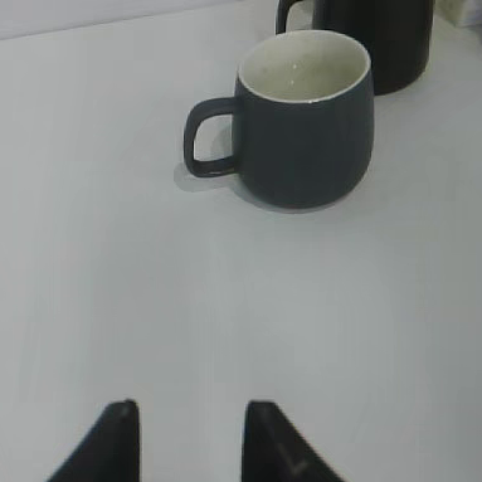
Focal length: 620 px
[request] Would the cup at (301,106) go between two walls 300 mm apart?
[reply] Yes
